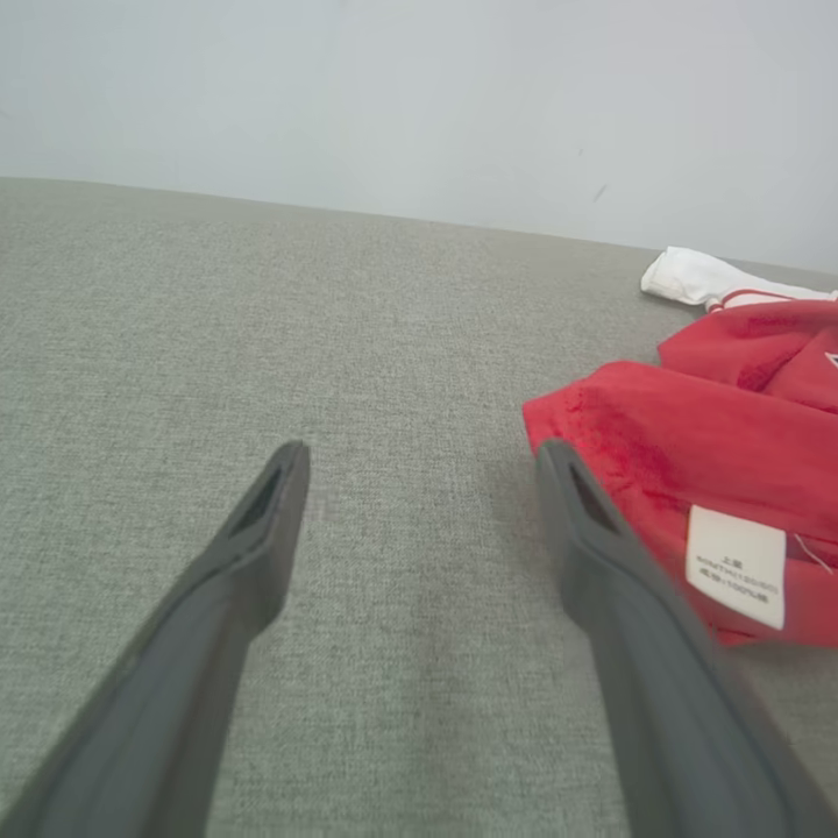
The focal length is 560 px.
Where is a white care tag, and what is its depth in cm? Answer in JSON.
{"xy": [737, 548], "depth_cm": 15.4}
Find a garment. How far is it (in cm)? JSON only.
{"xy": [825, 420], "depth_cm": 16.6}
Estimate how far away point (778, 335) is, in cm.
23.2
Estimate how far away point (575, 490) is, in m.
0.093
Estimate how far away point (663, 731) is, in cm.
6.1
